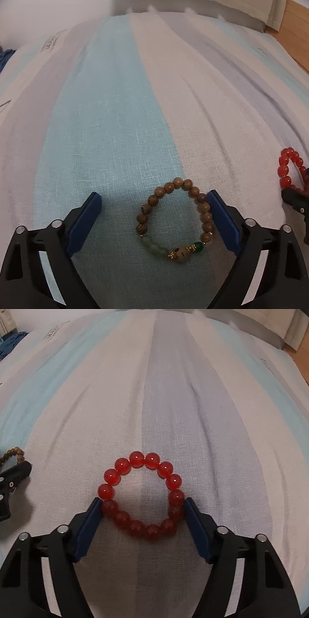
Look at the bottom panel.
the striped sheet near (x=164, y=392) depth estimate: 182mm
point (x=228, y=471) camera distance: 139mm
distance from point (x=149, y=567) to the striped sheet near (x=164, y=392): 200mm
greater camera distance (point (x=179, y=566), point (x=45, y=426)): point (x=45, y=426)
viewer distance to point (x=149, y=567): 96mm
